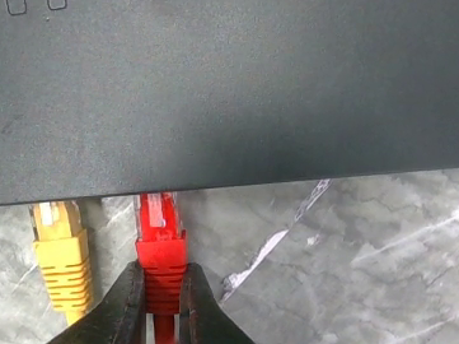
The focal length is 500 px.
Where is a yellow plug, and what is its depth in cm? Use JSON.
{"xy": [61, 238], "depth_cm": 13.8}
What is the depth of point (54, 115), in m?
0.118
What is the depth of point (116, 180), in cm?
12.2
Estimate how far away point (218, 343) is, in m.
0.086
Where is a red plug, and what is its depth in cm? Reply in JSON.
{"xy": [163, 238], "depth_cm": 13.7}
